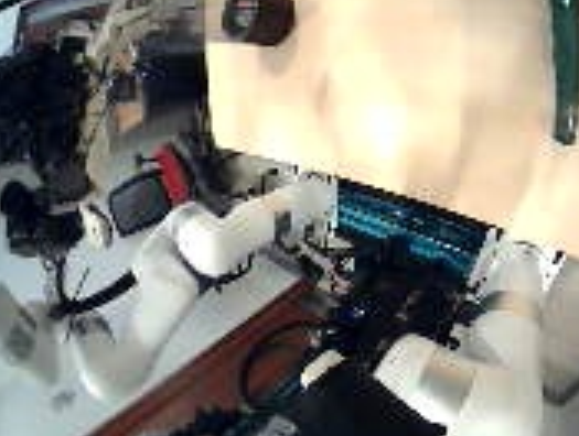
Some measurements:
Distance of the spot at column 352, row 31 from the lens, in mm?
340 mm
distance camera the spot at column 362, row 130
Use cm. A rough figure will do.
40 cm
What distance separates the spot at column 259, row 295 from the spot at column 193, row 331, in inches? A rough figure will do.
20 in
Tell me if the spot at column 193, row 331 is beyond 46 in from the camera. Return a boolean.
true
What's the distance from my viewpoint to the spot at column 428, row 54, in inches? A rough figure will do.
11 in
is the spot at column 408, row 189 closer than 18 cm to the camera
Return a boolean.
false
